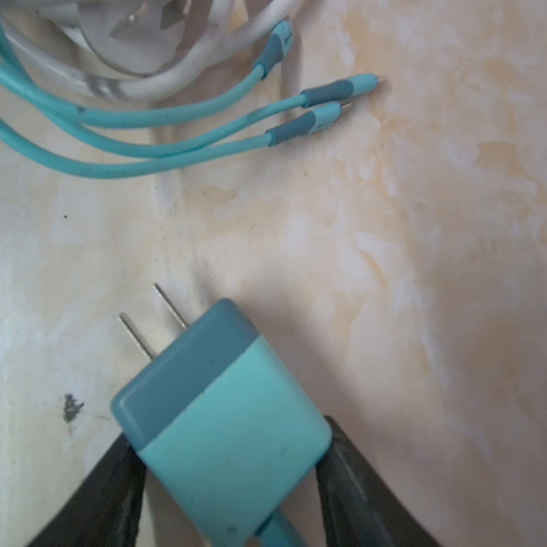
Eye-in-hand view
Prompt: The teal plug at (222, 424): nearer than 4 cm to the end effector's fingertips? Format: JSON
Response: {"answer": true}

